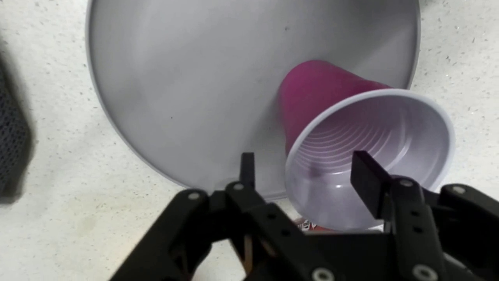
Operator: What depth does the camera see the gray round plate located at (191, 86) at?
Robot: around 25.1 cm
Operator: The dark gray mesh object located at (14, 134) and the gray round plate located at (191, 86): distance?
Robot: around 15.6 cm
